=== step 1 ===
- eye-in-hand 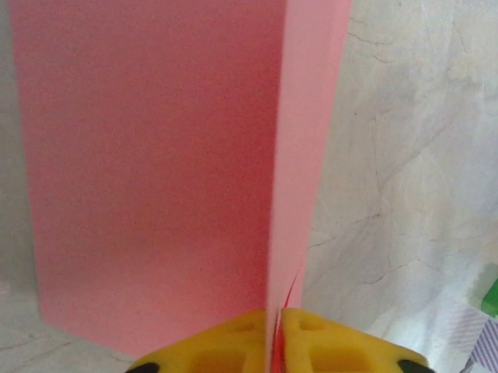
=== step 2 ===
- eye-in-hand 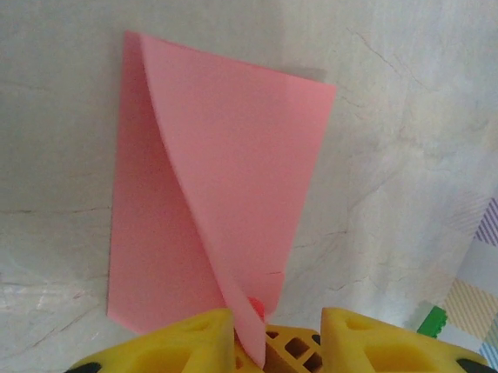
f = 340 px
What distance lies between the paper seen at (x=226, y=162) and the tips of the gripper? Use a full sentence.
From the fingertips, the distance to the paper seen at (x=226, y=162) comes to 2.8 inches.
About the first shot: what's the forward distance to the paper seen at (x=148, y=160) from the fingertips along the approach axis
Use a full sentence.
The approach-axis offset between the TCP and the paper seen at (x=148, y=160) is 0.7 inches.
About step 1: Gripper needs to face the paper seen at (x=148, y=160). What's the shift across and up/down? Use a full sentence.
Aiming the tool tip at the paper seen at (x=148, y=160) without moving forward requires 1.3 inches left and 1.6 inches up.
